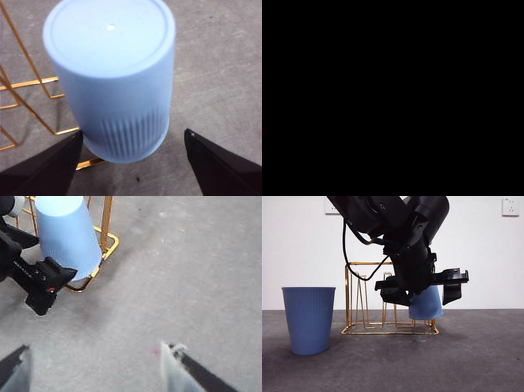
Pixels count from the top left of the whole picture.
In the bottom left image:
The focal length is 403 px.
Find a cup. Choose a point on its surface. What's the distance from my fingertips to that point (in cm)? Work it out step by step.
Where the fingertips would meet: at (104, 355), depth ≈ 13.4 cm
Cup: at (67, 229), depth ≈ 46.1 cm
Forward = object depth − fingertip depth = 46.1 − 13.4 = 32.7 cm
Right of the fingertips ≈ -4.2 cm
Down from the fingertips ≈ -8.0 cm
Total distance = √(forward² + right² + down²) = √(32.7² + (-4.2)² + (-8.0)²) = 33.9 cm
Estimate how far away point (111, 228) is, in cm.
64.5
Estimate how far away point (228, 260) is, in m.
0.631
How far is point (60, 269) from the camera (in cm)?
43.9
